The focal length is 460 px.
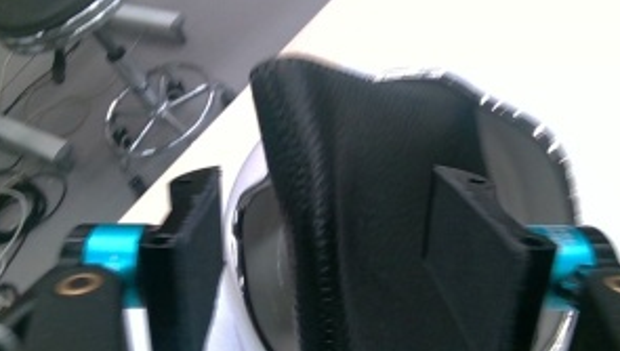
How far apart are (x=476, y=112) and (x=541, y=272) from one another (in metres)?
0.113

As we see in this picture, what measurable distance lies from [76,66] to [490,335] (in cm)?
183.0

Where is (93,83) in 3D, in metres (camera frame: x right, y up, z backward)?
(-0.741, 0.316, -1.538)

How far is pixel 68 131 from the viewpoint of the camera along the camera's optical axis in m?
1.428

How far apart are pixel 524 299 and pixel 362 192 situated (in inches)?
1.83

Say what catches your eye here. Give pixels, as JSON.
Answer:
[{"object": "black textured sheet", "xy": [366, 253]}]

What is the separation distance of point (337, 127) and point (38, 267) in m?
1.290

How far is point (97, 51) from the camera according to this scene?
1.647 metres

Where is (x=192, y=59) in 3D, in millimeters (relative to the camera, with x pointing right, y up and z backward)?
(-377, 367, -1457)

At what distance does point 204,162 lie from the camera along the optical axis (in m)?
0.352

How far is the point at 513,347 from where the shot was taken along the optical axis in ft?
0.262

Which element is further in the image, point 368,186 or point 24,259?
point 24,259

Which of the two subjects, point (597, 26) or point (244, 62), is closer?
point (597, 26)

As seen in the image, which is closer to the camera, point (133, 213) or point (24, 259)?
point (133, 213)

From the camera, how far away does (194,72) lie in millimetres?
1387

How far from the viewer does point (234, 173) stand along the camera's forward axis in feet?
1.082

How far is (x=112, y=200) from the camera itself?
1.211m

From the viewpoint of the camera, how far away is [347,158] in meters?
0.111
